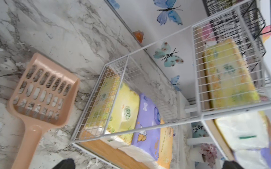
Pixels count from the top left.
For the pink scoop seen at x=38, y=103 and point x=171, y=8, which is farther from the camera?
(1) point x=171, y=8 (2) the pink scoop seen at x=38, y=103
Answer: 1
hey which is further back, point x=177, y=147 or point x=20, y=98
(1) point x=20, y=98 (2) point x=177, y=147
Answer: 2
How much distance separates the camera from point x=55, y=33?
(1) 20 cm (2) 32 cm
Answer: 2
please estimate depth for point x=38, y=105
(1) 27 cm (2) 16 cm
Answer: 1
